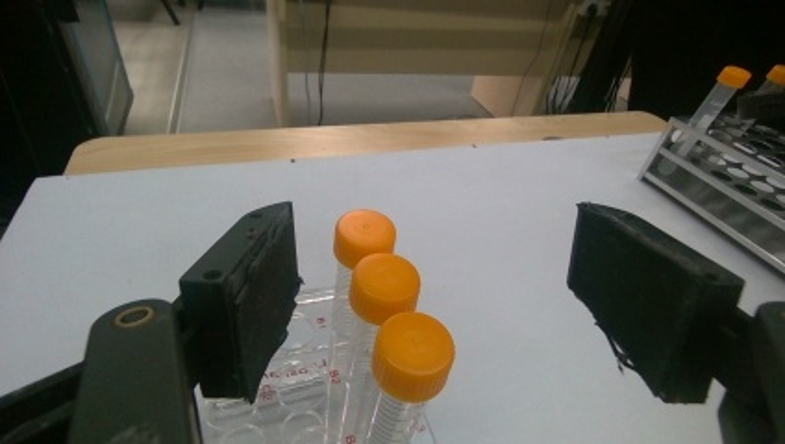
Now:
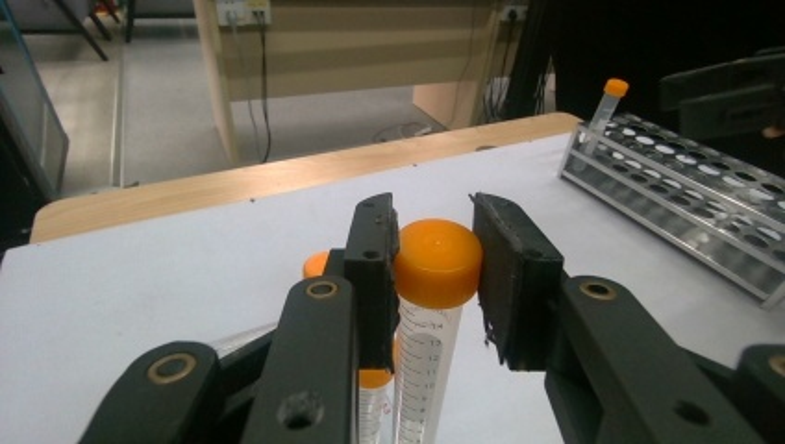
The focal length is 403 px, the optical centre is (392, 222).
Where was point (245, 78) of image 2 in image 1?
[305, 50]
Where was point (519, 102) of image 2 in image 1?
[587, 104]
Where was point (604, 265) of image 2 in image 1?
hidden
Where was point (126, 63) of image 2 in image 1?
[196, 29]
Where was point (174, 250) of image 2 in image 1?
[203, 201]
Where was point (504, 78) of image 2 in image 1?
[572, 78]
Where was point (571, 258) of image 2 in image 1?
hidden
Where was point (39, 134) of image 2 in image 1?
[107, 85]
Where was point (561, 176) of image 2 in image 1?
[643, 178]
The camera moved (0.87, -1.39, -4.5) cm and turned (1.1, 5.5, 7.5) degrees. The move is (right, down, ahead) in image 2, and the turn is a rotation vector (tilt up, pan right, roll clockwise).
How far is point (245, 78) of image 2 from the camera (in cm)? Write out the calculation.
Same point in image 1: (305, 50)
Lens distortion: small
With the camera's turn undone = (305, 50) rotated by (-1.1, -5.5, -7.5) degrees = (243, 70)
Parallax in y = 70 - 78 = -8 px, too small to triangulate
Depth: about 144.3 cm
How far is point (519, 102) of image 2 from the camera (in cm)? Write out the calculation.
Same point in image 1: (587, 104)
Lens distortion: small
With the camera's turn undone = (587, 104) rotated by (-1.1, -5.5, -7.5) degrees = (525, 96)
Parallax in x = 525 - 519 = 6 px, too small to triangulate
Depth: about 157.9 cm
